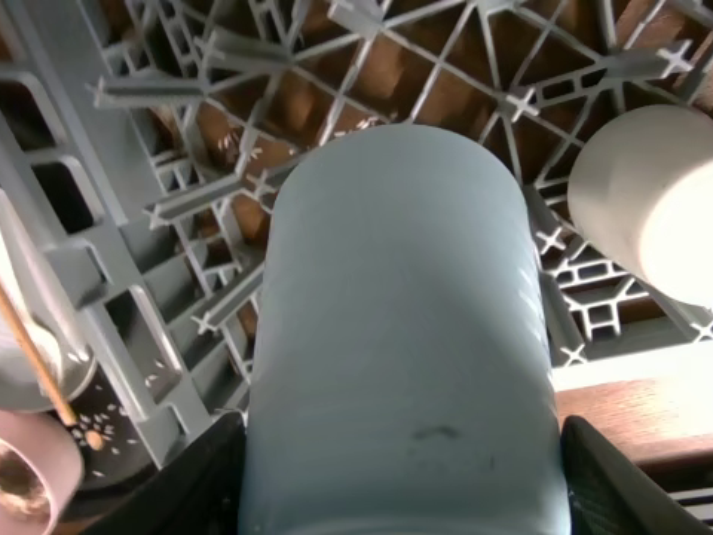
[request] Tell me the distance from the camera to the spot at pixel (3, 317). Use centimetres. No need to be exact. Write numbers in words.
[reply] thirty-five centimetres
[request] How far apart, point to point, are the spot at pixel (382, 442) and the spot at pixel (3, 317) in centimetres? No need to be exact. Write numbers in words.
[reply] thirty-eight centimetres
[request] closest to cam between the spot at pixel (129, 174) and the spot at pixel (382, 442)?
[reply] the spot at pixel (382, 442)
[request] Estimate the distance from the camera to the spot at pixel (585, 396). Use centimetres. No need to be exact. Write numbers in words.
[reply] thirty centimetres
